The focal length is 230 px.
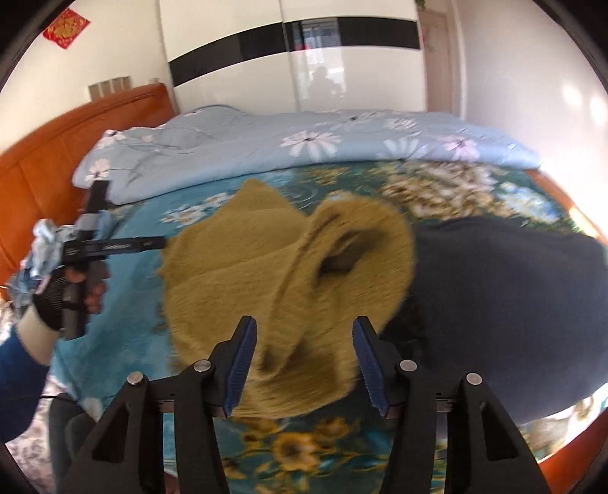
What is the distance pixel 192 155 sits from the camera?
0.83 meters

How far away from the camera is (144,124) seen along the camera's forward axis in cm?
109.7

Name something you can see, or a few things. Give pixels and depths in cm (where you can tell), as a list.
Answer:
- orange headboard (57, 163)
- dark navy garment (512, 303)
- sweater (235, 281)
- white wardrobe (304, 68): 134.4 cm

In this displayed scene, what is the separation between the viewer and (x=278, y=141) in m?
0.68

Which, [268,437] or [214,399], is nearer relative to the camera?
[214,399]

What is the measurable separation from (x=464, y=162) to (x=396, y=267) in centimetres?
64.1

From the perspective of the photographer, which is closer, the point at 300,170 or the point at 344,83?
the point at 300,170

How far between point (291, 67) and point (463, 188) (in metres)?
1.68

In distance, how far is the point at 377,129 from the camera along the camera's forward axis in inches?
27.03

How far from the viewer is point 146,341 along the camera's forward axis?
26.1 cm

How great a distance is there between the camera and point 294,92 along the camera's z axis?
1490 mm

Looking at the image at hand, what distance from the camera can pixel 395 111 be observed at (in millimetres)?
1188

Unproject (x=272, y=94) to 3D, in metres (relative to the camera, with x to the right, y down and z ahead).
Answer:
(-0.243, -1.334, 1.505)

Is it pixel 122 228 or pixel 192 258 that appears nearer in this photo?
pixel 192 258

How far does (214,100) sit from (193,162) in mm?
1332

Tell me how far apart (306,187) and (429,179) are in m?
0.30

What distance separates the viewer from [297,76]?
1.39 m

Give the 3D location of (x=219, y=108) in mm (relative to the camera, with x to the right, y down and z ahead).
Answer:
(-598, -1093, 1329)
